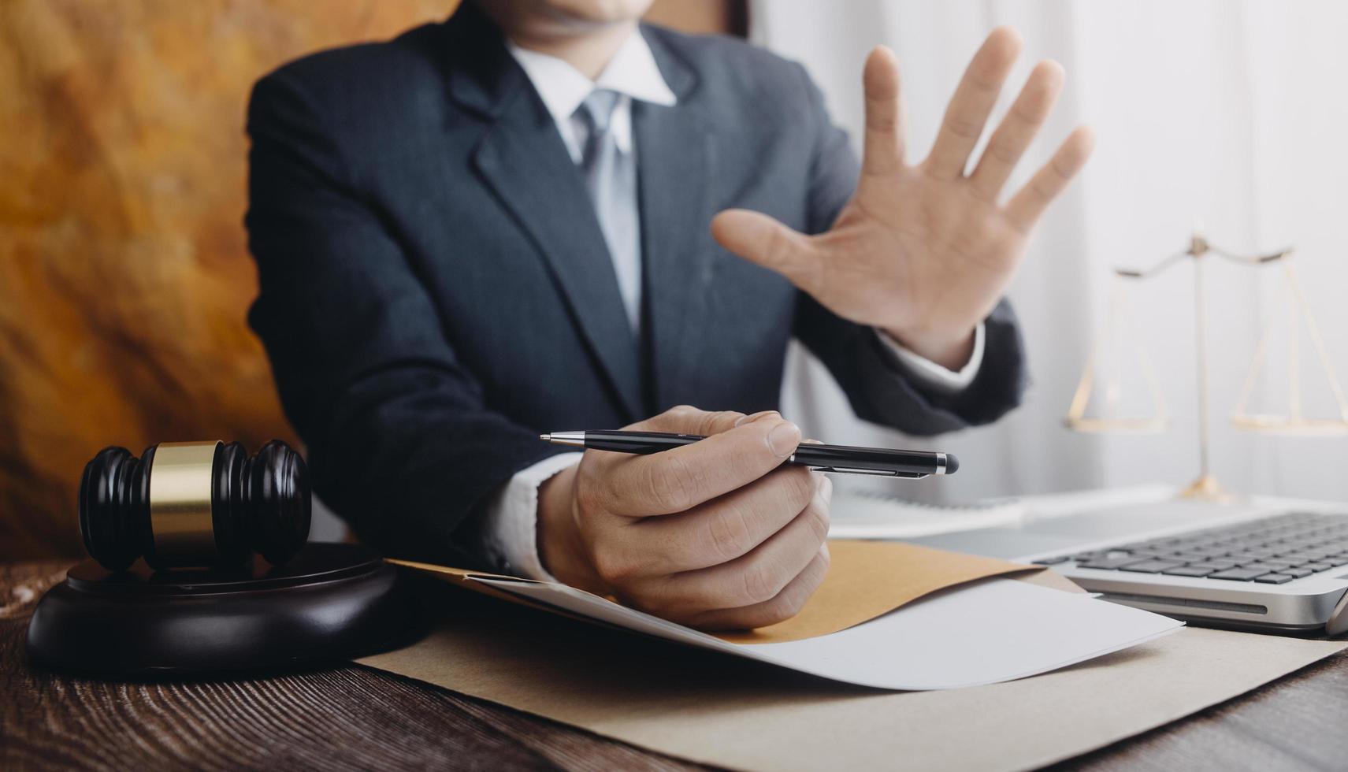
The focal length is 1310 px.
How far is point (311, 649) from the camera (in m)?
0.43
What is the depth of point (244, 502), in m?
0.44
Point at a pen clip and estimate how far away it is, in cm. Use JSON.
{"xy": [870, 472], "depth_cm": 41.1}
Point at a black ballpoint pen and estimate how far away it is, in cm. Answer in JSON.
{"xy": [801, 455], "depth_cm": 42.1}
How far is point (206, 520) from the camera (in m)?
0.44
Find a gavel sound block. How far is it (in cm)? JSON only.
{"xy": [209, 570], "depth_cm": 45.7}
